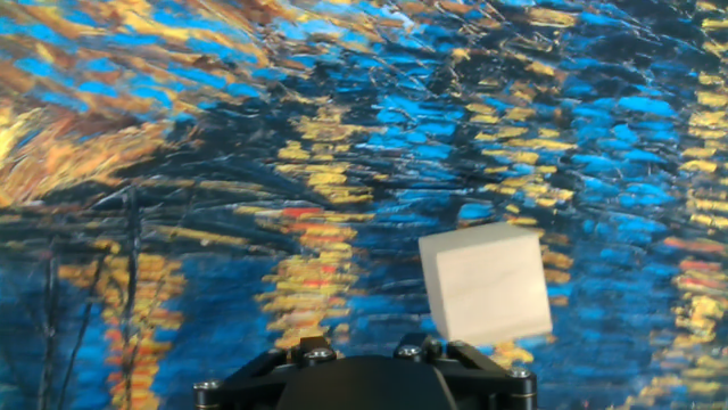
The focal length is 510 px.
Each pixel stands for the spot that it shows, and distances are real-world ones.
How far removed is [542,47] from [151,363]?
34.1cm

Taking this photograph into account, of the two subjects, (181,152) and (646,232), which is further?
(646,232)

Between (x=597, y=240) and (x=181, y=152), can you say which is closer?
(x=181, y=152)

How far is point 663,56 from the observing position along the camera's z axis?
35.6 centimetres

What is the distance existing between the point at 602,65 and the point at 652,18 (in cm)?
4.7

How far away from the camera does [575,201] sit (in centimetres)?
36.3

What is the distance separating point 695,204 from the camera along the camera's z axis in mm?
370

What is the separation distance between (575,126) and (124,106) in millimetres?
302

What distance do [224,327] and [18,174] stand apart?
0.166 meters

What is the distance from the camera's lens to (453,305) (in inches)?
11.87

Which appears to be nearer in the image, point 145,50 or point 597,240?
point 145,50

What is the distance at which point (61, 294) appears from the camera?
34.3cm

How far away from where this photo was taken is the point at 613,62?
354 millimetres

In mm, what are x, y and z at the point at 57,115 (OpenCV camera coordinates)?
(-201, -62, 333)

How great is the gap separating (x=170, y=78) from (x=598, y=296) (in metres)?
0.332

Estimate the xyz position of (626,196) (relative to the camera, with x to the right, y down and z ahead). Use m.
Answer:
(0.182, -0.011, 0.365)

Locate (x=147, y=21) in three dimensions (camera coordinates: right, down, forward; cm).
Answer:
(-14.2, -12.2, 33.1)

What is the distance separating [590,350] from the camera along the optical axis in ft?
1.226

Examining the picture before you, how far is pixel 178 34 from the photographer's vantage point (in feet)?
1.093

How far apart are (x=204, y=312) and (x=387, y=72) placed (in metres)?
0.204

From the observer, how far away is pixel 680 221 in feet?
1.210
